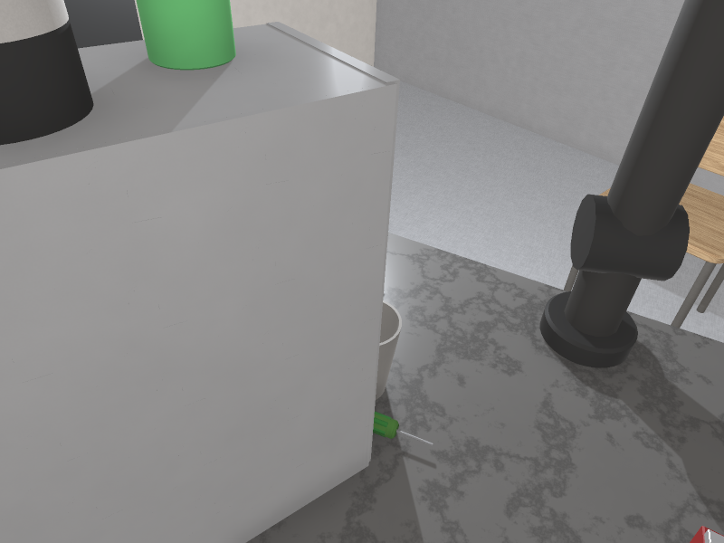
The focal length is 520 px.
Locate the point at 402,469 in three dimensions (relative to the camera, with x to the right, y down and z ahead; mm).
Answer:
(43, 209, 552)

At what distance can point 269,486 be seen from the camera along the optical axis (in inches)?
18.08

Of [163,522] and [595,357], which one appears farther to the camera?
[595,357]

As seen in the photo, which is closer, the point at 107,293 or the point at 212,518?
the point at 107,293

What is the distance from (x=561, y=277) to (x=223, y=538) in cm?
199.6

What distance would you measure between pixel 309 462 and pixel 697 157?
0.472 metres

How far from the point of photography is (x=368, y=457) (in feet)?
1.784

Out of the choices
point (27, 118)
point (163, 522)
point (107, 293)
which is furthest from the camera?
point (163, 522)

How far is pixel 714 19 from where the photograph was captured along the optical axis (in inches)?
16.97

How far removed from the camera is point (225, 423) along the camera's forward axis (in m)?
0.378

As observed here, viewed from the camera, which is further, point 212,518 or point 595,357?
point 595,357

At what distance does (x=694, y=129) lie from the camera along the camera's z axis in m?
0.486

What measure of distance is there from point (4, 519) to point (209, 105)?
268 mm

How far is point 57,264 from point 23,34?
3.86 inches

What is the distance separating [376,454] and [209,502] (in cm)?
20.0

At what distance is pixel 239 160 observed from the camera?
27.0 centimetres

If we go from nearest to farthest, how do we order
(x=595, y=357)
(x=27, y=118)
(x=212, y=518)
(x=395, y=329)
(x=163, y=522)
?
(x=27, y=118) → (x=163, y=522) → (x=212, y=518) → (x=395, y=329) → (x=595, y=357)

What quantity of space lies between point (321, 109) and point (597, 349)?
1.701 feet

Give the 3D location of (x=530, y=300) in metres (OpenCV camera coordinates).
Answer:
(0.249, 0.042, 0.772)

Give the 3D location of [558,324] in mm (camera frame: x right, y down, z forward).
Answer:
(257, 69, 682)

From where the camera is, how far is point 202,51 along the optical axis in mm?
305

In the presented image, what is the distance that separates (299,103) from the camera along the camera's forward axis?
0.900 ft

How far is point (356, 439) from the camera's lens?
0.506 m
